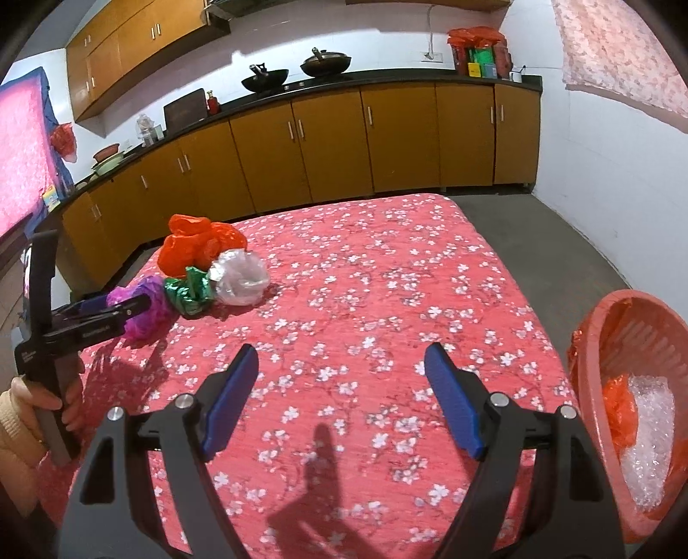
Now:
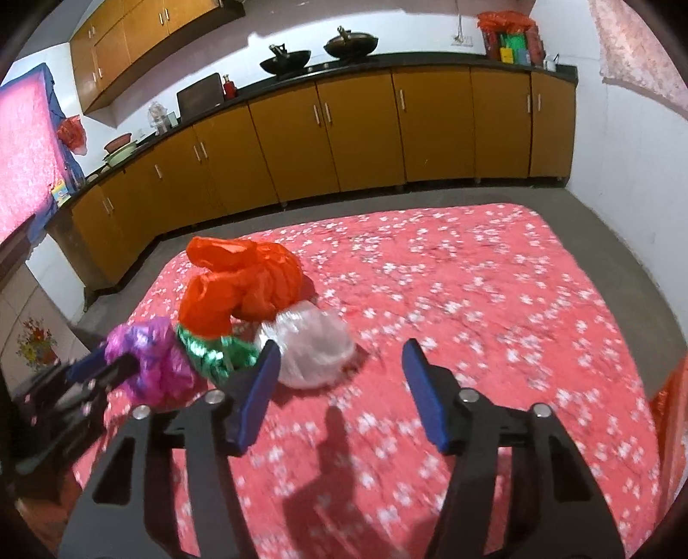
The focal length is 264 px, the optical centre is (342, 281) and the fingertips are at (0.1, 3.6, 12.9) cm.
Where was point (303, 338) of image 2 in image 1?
[235, 267]
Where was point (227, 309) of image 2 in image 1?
[188, 259]
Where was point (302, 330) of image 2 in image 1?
[235, 262]
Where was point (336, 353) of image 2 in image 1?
[257, 281]
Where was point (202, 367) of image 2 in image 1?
[175, 298]
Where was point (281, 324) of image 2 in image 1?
[221, 257]
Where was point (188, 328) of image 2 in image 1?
[165, 272]
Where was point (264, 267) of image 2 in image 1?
[214, 236]
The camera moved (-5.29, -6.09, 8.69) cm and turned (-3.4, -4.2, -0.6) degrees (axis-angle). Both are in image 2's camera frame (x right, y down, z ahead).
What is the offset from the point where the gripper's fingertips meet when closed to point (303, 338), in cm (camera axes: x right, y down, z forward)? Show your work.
Same point in image 1: (235, 267)
Lens distortion: small
Without the rotation = (235, 267) rotated by (3.4, 4.2, 0.6) degrees = (257, 251)
Disparity in y = 251 - 338 = -87 px
Pixels from centre = 251 - 281 = -30 px
Depth = (focal length × move down - pixels from centre × move ahead) / disparity = (264 × (-6.09) - (-30) × 8.69) / (-87) = (-1607.76 - (-260.7)) / (-87) = -1347.06 / (-87) = 15.5 cm
Right of the camera ≈ -2.3 cm
Down from the camera ≈ 3.5 cm
Offset = (right, down, depth) - fingertips = (-2.3, 3.5, 15.5) - (0.1, 3.6, 12.9) = (-2.4, -0.1, 2.6) cm
Would the fingertips close on that exact spot? no
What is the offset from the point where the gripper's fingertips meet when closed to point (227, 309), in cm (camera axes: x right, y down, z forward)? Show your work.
Same point in image 1: (188, 259)
Lens distortion: too large to triangulate
Depth ≈ 15.8 cm
Right of the camera ≈ -7.4 cm
Down from the camera ≈ 1.8 cm
Offset = (right, down, depth) - fingertips = (-7.4, 1.8, 15.8) - (0.1, 3.6, 12.9) = (-7.5, -1.8, 2.9) cm
Would the fingertips close on that exact spot? no
